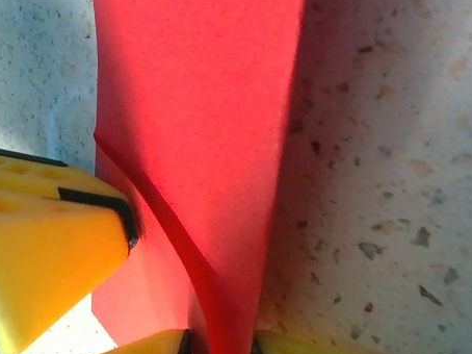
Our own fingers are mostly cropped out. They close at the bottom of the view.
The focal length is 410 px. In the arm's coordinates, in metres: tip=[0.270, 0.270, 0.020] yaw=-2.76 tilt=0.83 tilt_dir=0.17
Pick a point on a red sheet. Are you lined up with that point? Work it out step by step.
Red sheet: at (198, 21)
Going straight down, the gripper lands at: (236, 338)
Gap right in the image ≈ -0.014 m
Gap up in the image ≈ 0.072 m
Image right, in the arm's axes = (cos(yaw), sin(yaw)) = (cos(-2.76), sin(-2.76)) = (-0.928, -0.372)
Image up, in the arm's axes = (-sin(yaw), cos(yaw)) = (0.372, -0.928)
Move = gap right × image right + gap up × image up = -0.014 × (-0.928, -0.372) + 0.072 × (0.372, -0.928) = (0.040, -0.062) m
Target = tip + move = (0.270, 0.270) + (0.040, -0.062) = (0.310, 0.208) m
Length of the move = √(0.040² + (-0.062)²) = 0.074 m
Lined up (within 0.02 m)? 0.074 ≥ 0.02, so no
